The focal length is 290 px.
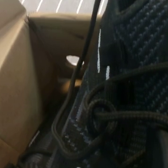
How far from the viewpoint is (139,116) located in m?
0.104

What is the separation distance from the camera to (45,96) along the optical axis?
35.0 centimetres

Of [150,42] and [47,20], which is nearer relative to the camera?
[150,42]

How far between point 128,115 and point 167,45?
0.029m

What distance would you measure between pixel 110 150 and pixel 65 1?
442 millimetres

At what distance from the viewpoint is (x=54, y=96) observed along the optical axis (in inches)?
14.38

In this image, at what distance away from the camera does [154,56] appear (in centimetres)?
11.2

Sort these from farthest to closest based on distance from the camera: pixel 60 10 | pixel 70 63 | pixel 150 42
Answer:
pixel 60 10 > pixel 70 63 > pixel 150 42

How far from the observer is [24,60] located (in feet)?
0.982

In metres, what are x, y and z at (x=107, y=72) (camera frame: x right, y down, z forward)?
(0.010, -0.005, 0.132)

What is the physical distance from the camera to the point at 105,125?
0.121 meters

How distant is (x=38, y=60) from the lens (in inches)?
12.70

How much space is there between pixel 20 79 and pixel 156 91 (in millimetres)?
206

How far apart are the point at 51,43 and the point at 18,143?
115 millimetres

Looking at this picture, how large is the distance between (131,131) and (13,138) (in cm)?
20.2

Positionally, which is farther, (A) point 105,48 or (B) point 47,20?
(B) point 47,20

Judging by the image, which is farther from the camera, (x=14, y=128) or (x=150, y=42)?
(x=14, y=128)

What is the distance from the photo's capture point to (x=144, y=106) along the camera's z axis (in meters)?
0.119

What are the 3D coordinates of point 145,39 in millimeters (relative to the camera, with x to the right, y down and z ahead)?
(24, -17, 114)

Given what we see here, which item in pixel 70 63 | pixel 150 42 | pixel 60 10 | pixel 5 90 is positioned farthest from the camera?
pixel 60 10

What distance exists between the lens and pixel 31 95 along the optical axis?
12.47 inches

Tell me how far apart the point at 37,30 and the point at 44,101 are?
0.294 feet

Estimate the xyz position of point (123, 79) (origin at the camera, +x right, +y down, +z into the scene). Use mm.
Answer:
(17, -2, 123)
